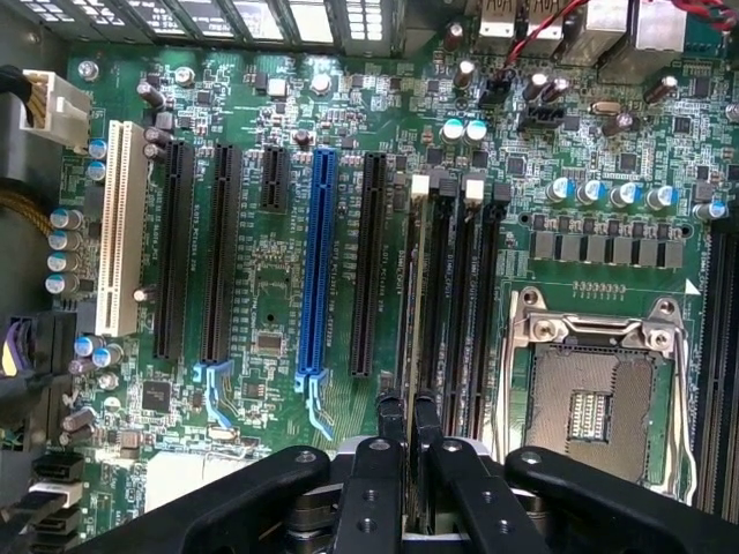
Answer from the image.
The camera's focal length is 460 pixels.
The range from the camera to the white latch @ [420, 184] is 17.2 cm.
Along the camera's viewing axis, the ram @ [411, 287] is 18.8 cm out.
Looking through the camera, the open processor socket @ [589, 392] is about 18.7 cm away.
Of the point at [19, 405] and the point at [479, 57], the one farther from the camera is the point at [479, 57].
